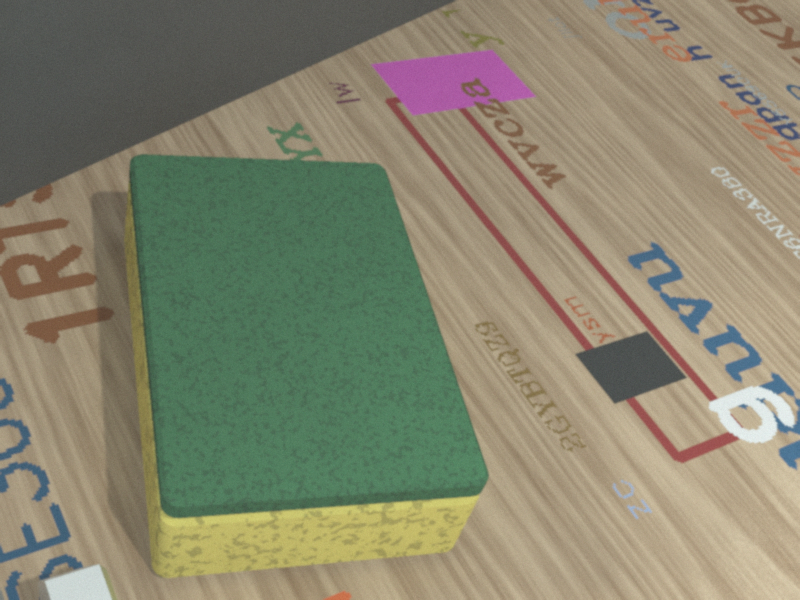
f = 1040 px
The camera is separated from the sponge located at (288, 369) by 22.8 cm.
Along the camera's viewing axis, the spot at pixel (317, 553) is 22.5 cm out.
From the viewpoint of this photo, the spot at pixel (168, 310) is 23.1 cm away.
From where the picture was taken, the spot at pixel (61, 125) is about 28.3 cm away.
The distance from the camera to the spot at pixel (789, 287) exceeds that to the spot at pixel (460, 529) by 11.0 cm.
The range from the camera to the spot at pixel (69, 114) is 28.3 cm.
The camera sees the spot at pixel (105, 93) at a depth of 28.9 cm.
